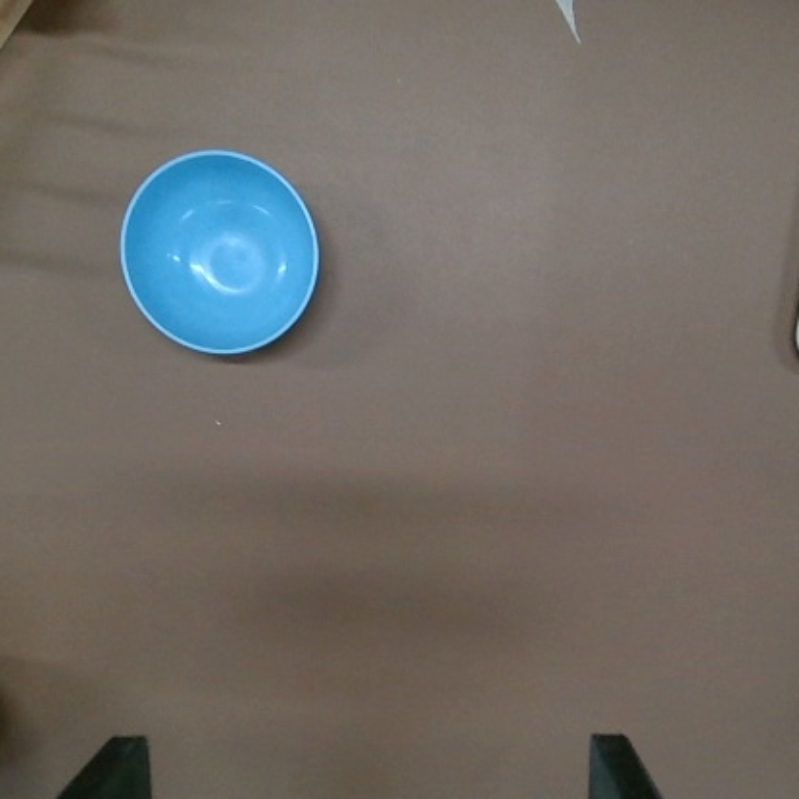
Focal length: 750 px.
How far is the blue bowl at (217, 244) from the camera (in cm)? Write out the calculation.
Real size: about 13.5 cm
Edges: (219, 150), (219, 352)
Size in the image = 352 - 150 = 202 px
Distance from the camera = focal length * real size / size in the image = 750 * 13.5 / 202 = 50.1 cm
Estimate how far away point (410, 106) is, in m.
0.537
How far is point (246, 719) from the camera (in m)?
0.627
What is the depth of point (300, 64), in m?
0.529
